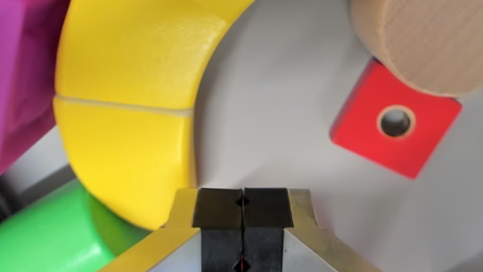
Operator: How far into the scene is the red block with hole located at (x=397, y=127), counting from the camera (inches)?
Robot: 6.7 inches.
